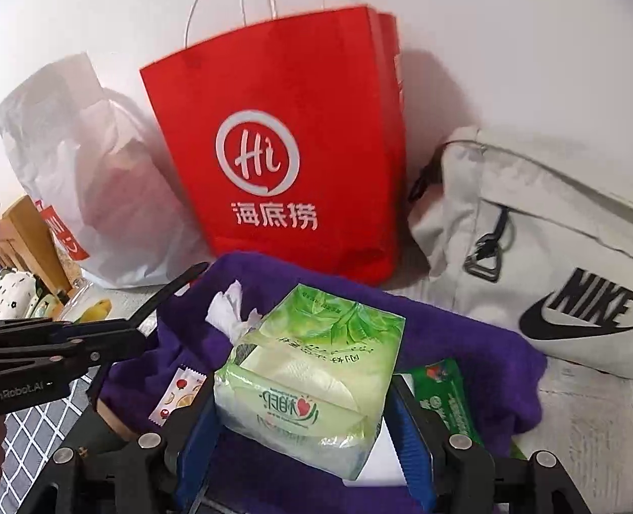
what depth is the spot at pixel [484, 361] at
~223 mm
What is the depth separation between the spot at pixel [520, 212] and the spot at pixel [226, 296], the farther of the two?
~98 mm
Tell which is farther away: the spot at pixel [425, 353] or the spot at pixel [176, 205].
The spot at pixel [176, 205]
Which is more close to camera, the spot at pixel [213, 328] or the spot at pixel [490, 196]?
The spot at pixel [490, 196]
